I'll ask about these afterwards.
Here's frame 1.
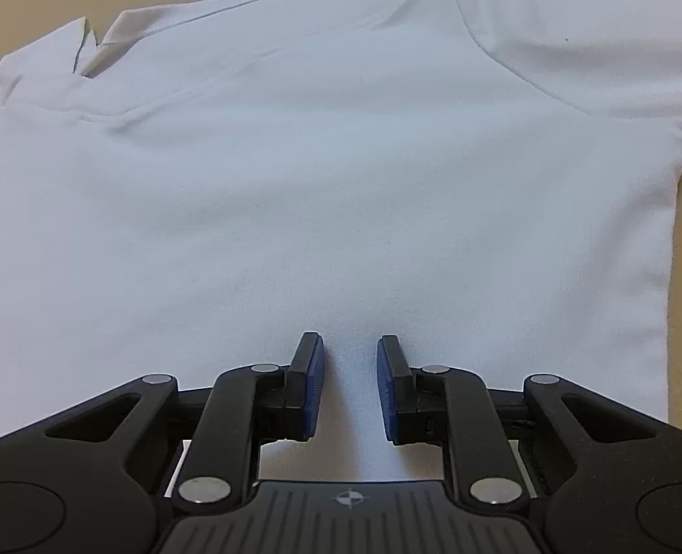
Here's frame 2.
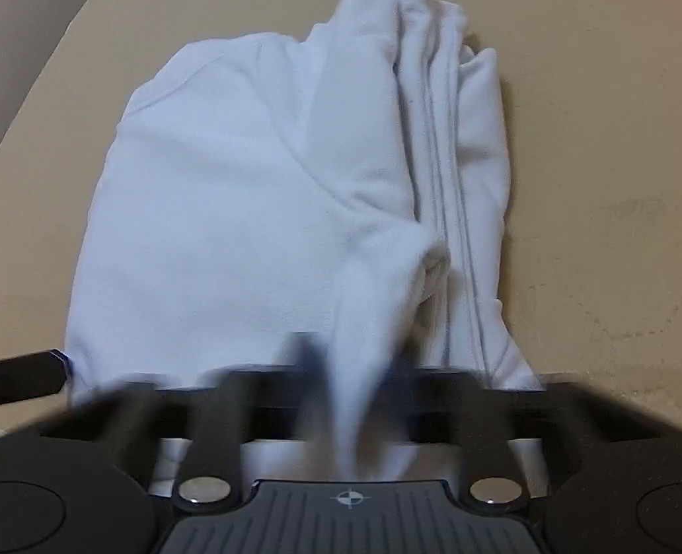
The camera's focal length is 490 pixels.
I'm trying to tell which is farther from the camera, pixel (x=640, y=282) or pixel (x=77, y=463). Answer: Pixel (x=640, y=282) is more distant.
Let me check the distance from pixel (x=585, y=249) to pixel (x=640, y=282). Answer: ~28 mm
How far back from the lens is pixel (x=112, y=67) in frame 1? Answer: Roughly 291 mm from the viewpoint.
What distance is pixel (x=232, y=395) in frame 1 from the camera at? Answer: It's about 90 mm away.
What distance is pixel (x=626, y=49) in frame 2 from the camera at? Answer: 208 mm, roughly.
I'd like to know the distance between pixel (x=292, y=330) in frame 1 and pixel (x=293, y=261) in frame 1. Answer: They're about 37 mm apart.
